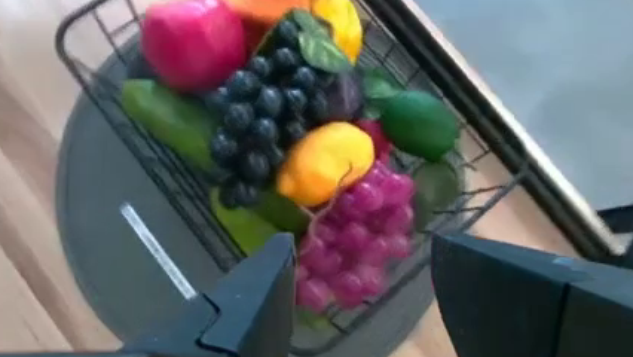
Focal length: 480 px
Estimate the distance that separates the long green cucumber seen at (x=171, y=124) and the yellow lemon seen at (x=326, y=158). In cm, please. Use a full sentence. As the crow flies, the long green cucumber seen at (x=171, y=124) to the yellow lemon seen at (x=326, y=158) is 11.0 cm.
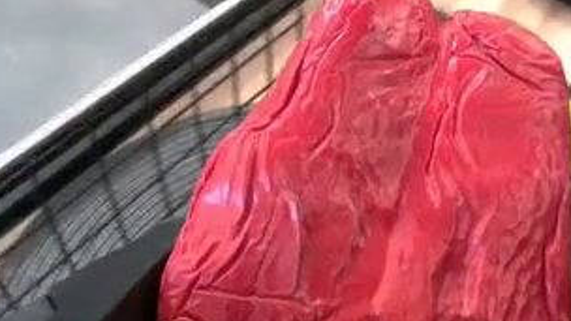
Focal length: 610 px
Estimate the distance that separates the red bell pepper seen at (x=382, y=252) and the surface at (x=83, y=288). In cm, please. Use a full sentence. As the crow flies, the red bell pepper seen at (x=382, y=252) to the surface at (x=83, y=288) is 3.9 cm.
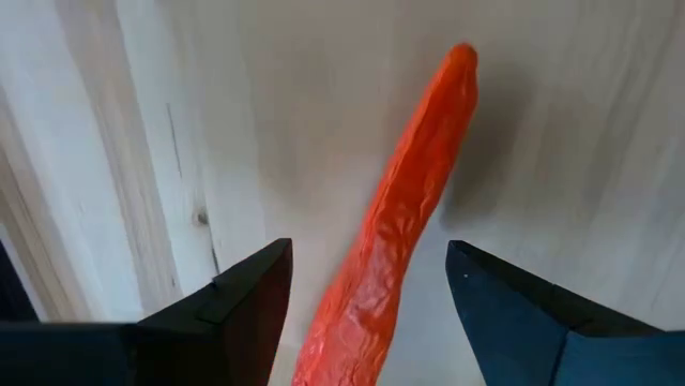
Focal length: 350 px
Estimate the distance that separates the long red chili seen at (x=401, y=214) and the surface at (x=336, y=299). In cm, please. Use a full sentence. As the crow flies, the long red chili seen at (x=401, y=214) to the surface at (x=336, y=299) is 3.5 cm.
